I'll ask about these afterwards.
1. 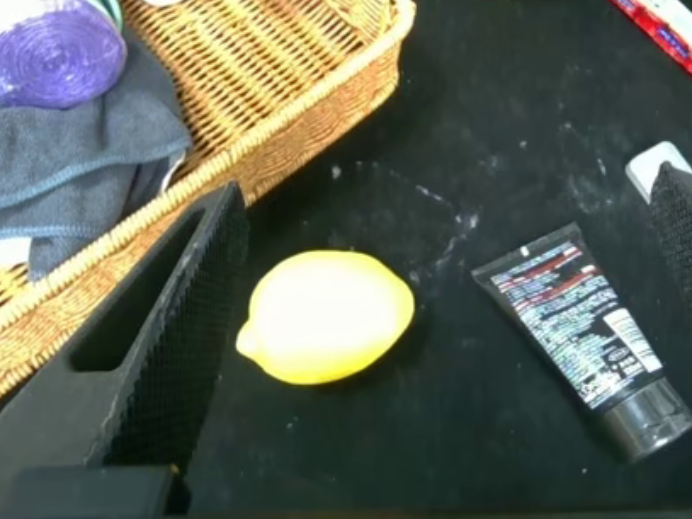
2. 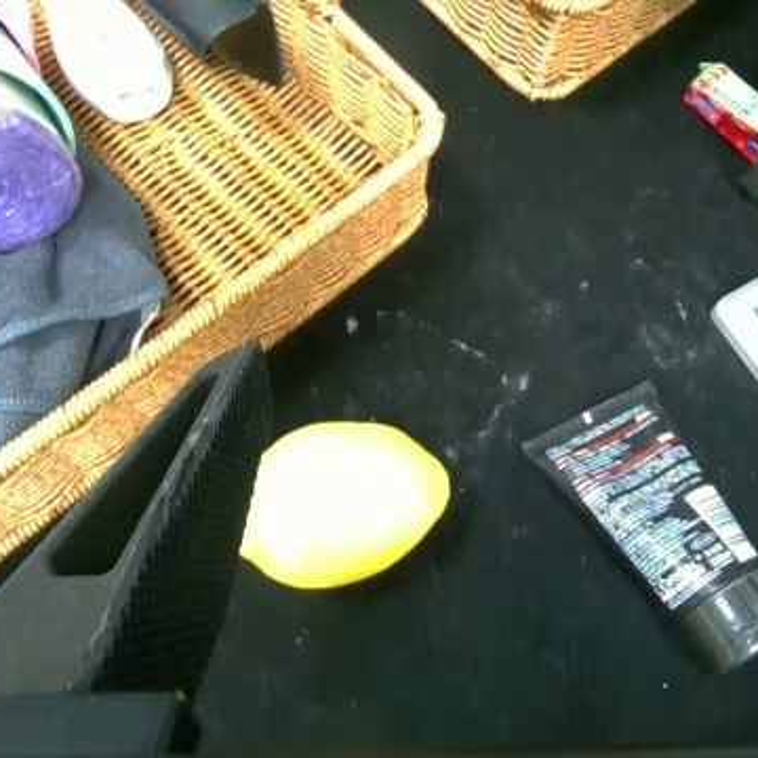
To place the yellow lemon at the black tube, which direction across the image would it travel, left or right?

Right

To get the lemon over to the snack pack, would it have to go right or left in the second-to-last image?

Right

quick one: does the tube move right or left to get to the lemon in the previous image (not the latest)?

Left

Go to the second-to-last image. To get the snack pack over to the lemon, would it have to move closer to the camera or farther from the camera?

Closer

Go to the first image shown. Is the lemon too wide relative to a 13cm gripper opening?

No

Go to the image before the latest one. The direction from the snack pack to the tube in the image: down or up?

Down

